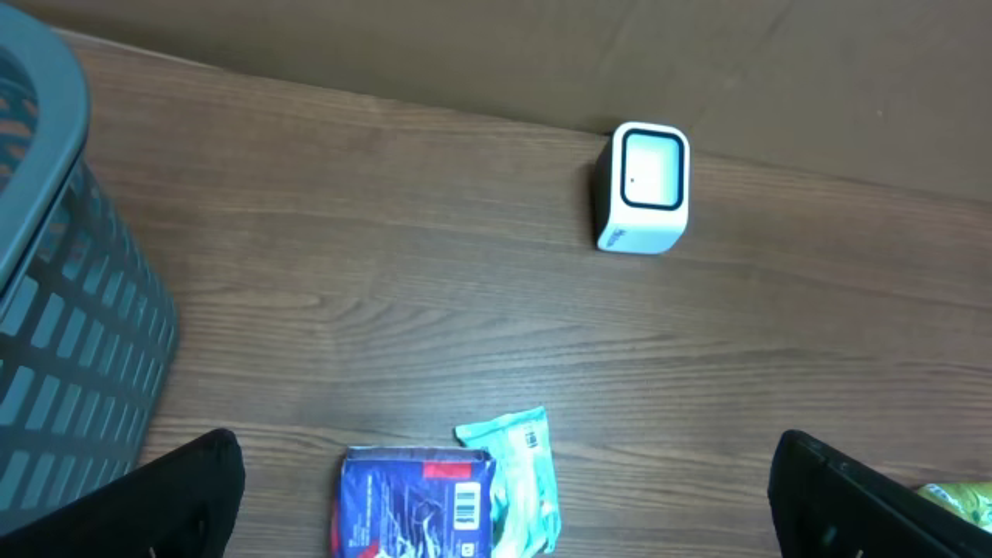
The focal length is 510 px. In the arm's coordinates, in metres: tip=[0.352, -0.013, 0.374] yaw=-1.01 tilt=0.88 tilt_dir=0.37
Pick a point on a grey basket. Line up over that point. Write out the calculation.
Grey basket: at (87, 307)
Going straight down, the gripper lands at: (402, 487)
Gap right in the picture ≈ -0.191 m
Gap up in the picture ≈ 0.091 m
Picture right, in the arm's axes = (cos(yaw), sin(yaw)) = (cos(-1.01), sin(-1.01)) = (0.532, -0.847)
Picture up, in the arm's axes = (-sin(yaw), cos(yaw)) = (0.847, 0.532)
Move = gap right × picture right + gap up × picture up = -0.191 × (0.532, -0.847) + 0.091 × (0.847, 0.532) = (-0.025, 0.210) m
New position = tip + move = (0.352, -0.013) + (-0.025, 0.210) = (0.327, 0.197) m
Distance to move = √((-0.025)² + 0.210²) = 0.211 m
Lined up before moving (within 0.02 m)? 0.211 ≥ 0.02, so no
